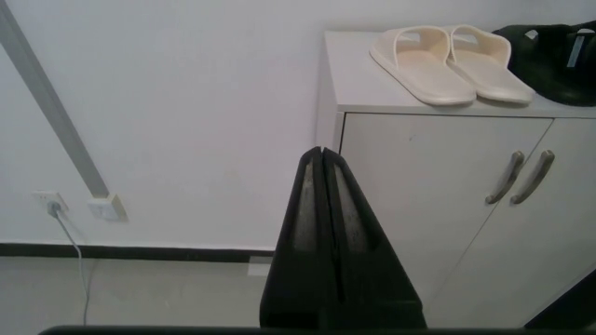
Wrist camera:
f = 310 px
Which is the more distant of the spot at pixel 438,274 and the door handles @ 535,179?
spot at pixel 438,274
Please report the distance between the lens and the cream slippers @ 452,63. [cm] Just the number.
33.9
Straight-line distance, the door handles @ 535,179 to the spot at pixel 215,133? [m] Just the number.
0.505
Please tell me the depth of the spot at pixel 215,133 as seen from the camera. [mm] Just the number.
594
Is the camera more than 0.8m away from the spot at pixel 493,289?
Nope
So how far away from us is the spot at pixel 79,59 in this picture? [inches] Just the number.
19.6
